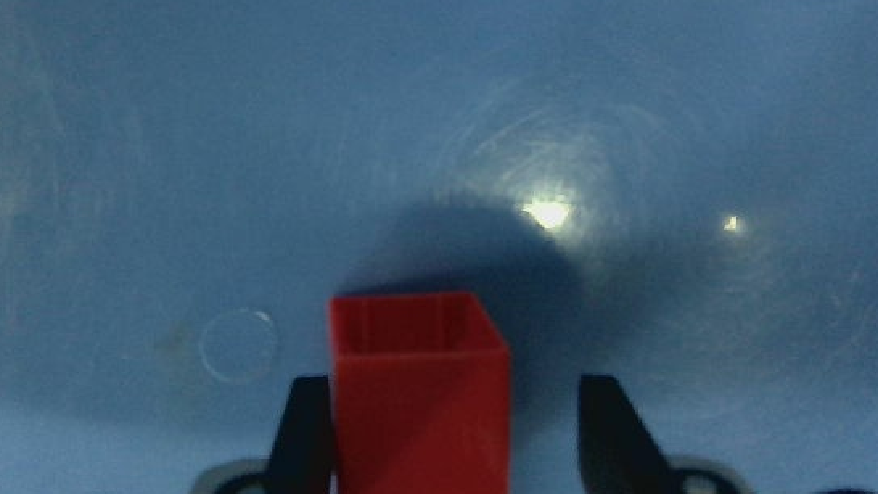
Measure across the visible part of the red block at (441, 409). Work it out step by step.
True span ≈ 3.1 cm
Edge pixels: (334, 413), (508, 408)
Span in pixels = √((508 − 334)² + (413 − 408)²) = 174 px
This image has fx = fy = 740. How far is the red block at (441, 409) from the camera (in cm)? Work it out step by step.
Depth = focal length × true span ÷ span in pixels = 740 × 3.1 ÷ 174 = 13.2 cm
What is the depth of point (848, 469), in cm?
18.4
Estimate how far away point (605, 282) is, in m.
0.17
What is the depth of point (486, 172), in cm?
16.1
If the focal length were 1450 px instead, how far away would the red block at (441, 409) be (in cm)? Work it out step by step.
Depth = focal length × true span ÷ span in pixels = 1450 × 3.1 ÷ 174 = 25.8 cm
